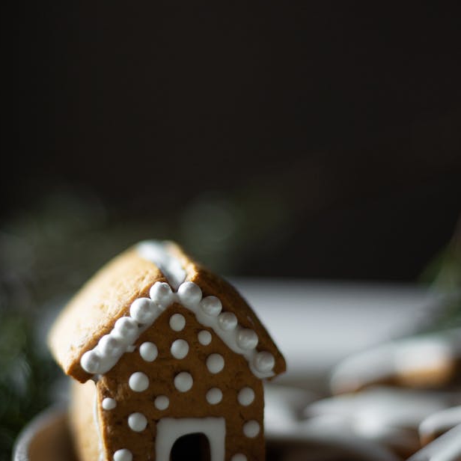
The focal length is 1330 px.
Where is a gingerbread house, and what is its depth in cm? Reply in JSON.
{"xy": [162, 380], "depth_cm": 32.3}
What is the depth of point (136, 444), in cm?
32.2
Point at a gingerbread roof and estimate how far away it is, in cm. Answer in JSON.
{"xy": [144, 303], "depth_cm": 31.8}
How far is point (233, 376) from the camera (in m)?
0.329
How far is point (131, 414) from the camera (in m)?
0.321
